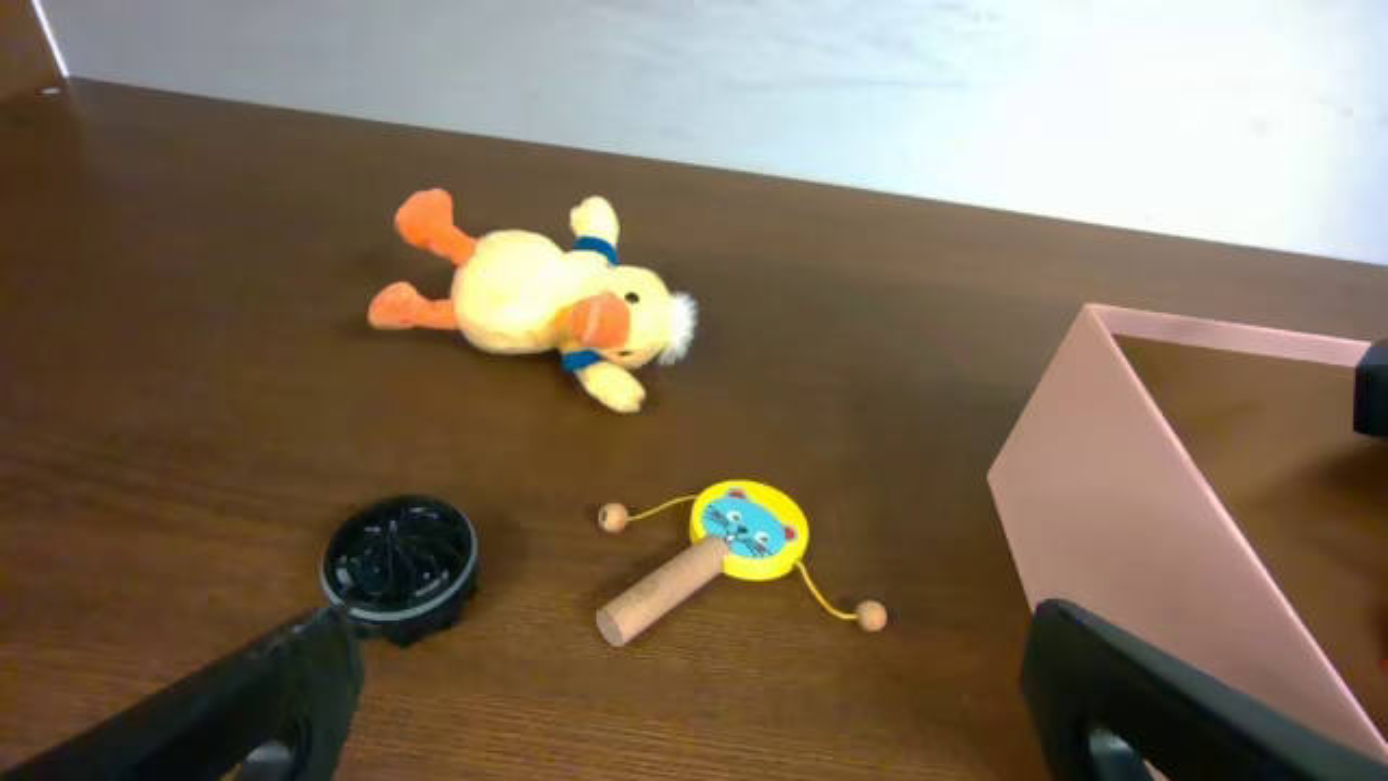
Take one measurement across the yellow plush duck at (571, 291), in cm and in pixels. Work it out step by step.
Physical span ≈ 15.3 cm
Opposite edges: (399, 232), (692, 333)
Apparent span = sqrt((692 - 399)^2 + (333 - 232)^2) = 310 px
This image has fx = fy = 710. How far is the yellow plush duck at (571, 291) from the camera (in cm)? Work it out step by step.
Distance from the camera = focal length * physical span / apparent span = 710 * 15.3 / 310 = 35.0 cm
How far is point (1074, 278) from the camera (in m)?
0.522
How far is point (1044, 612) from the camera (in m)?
0.091
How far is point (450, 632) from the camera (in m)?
0.249
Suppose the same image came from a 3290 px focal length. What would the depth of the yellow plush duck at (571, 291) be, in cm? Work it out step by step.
Distance from the camera = focal length * physical span / apparent span = 3290 * 15.3 / 310 = 162.4 cm
